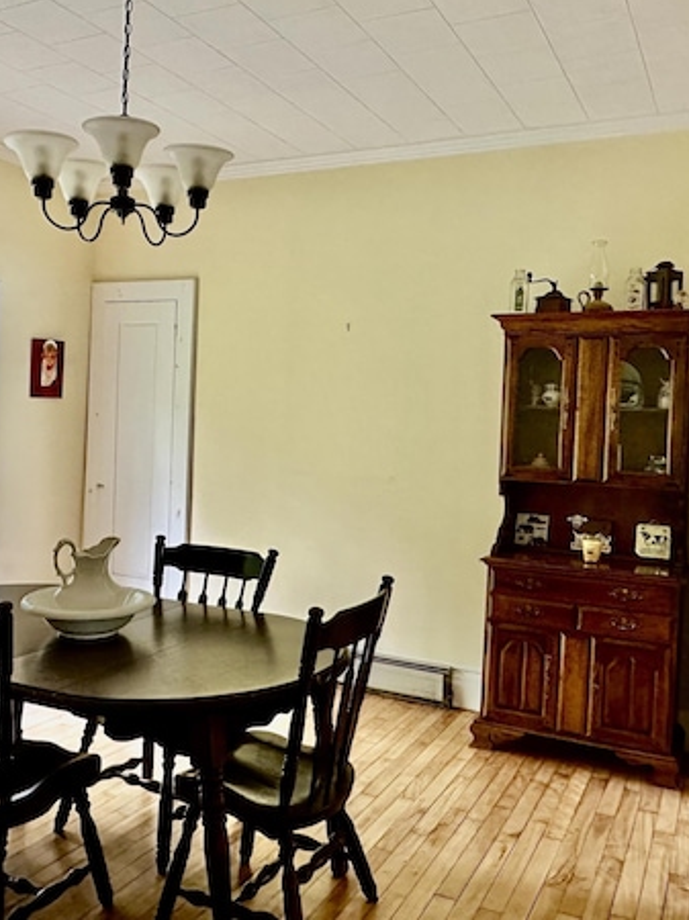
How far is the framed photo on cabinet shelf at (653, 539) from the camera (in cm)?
376.6
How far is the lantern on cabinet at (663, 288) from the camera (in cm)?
376.2
